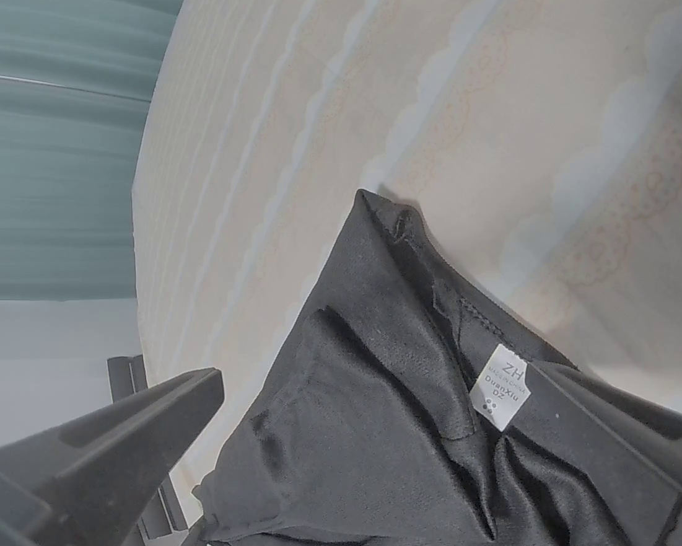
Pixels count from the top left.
The surface at (432, 313) sits 5.0 inches from the camera.
The distance between the lens and the surface at (298, 448) is 7.9 inches.
Between the surface at (360, 181) and the surface at (632, 317), the lens is nearest to the surface at (632, 317).
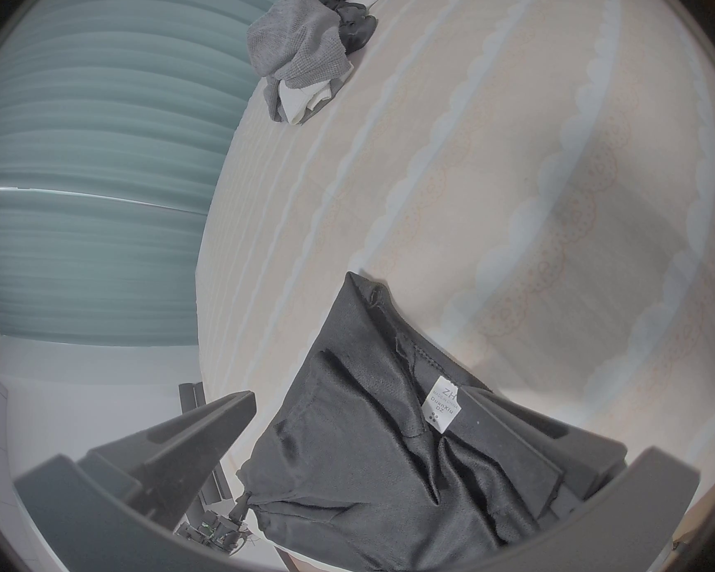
The surface at (422, 471) sits 3.8 inches from the camera.
The distance between the lens and the surface at (458, 376) is 4.0 inches.
Between the surface at (190, 302) and the surface at (344, 152), the lens is nearest to the surface at (344, 152).
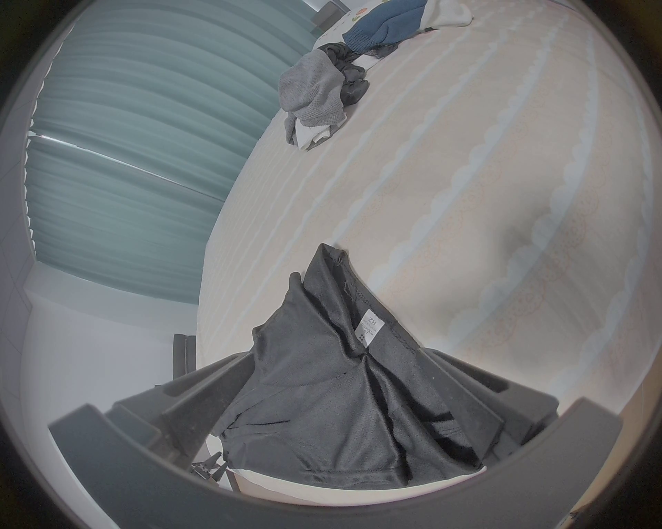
The surface at (252, 208) sits 19.7 inches from the camera.
The distance between the lens and the surface at (301, 217) is 10.7 inches.
Between the surface at (273, 234) and the surface at (450, 243), the lens is nearest to the surface at (450, 243).
